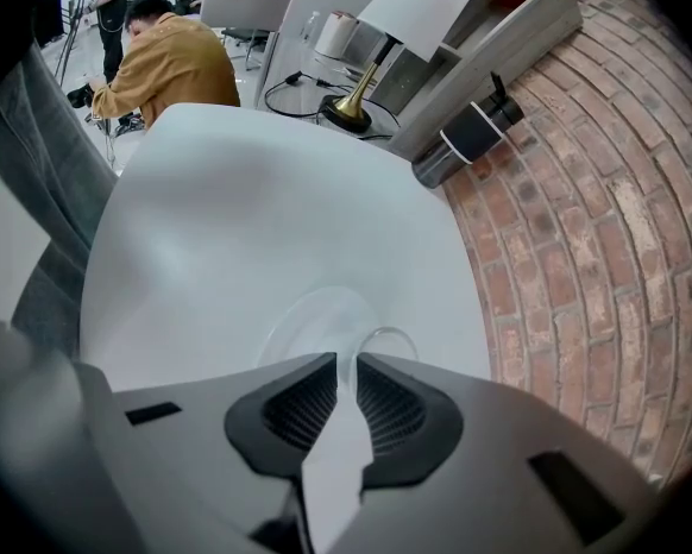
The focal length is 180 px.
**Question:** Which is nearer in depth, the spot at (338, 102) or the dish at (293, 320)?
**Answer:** dish at (293, 320)

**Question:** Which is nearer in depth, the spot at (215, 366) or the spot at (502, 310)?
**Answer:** spot at (215, 366)

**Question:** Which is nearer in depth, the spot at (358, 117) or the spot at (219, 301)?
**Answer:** spot at (219, 301)

